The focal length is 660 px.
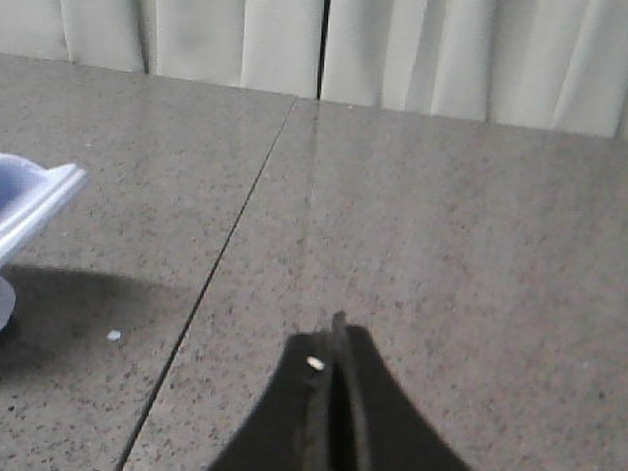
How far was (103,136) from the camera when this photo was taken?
0.617m

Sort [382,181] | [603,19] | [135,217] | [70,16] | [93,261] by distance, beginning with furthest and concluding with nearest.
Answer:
1. [70,16]
2. [603,19]
3. [382,181]
4. [135,217]
5. [93,261]

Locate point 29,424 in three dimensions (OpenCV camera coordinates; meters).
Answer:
(-0.139, 0.092, 0.334)

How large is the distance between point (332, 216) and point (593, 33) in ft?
1.187

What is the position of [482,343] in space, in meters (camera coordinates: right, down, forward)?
(0.104, 0.066, 0.413)

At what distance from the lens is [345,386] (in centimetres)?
9.4

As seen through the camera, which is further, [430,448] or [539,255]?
[539,255]

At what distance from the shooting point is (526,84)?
28.37 inches

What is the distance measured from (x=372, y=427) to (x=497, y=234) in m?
0.466

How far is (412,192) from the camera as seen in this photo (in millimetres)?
576

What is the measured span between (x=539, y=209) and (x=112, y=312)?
35.9 centimetres

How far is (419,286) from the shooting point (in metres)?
0.458

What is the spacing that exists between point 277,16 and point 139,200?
0.286 meters

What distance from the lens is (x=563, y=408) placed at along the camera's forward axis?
1.226 feet

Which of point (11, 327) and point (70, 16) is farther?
point (70, 16)

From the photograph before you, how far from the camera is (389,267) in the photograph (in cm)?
47.4

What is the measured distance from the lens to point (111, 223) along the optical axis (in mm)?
491

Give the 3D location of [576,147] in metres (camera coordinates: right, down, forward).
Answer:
(0.275, -0.092, 0.696)

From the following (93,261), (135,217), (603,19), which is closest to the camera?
(93,261)

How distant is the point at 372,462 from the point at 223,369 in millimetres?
306

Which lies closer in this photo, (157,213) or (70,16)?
(157,213)

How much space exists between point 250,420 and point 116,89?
69.1 cm

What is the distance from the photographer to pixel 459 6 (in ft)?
2.212
